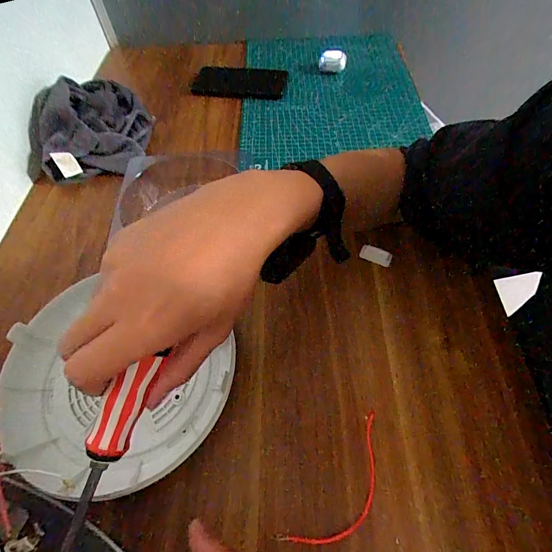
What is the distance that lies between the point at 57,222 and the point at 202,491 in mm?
388

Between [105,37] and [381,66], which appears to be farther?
[105,37]

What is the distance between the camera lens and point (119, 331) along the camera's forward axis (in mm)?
164

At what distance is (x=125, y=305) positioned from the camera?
0.541ft

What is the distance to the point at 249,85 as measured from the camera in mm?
619

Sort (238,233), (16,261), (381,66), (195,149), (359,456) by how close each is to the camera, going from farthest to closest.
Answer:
1. (195,149)
2. (381,66)
3. (16,261)
4. (359,456)
5. (238,233)

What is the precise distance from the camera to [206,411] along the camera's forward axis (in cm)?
29.4

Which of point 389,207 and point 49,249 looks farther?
point 49,249

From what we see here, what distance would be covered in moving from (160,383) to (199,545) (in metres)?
0.10

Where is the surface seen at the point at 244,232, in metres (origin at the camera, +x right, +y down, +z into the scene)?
(-0.019, -0.026, 0.193)

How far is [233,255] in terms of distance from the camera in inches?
7.33

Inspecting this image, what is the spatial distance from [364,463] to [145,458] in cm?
19.0

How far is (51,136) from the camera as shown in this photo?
46.7cm

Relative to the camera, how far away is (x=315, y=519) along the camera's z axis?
258mm

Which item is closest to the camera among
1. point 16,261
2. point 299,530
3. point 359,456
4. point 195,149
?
point 299,530

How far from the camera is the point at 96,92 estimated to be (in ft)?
1.75

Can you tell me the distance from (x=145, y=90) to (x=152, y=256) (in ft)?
2.67

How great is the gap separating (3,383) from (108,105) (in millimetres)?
431

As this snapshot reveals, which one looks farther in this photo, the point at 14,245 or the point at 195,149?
the point at 195,149

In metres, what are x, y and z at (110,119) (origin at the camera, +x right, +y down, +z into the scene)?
(-0.258, -0.244, 0.502)

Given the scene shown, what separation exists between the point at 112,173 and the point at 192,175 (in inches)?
4.91

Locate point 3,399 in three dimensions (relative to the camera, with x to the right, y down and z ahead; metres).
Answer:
(-0.240, 0.108, 0.284)

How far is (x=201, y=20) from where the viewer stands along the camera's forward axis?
0.55 meters
